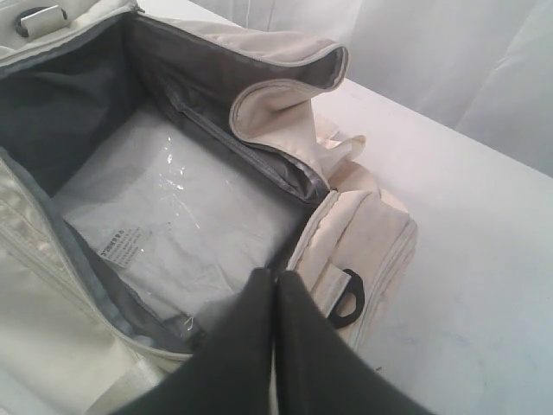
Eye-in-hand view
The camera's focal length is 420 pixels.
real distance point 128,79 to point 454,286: 17.8 in
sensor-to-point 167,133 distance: 19.3 in
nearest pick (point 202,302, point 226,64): point 202,302
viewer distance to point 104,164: 17.3 in
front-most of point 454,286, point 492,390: point 492,390
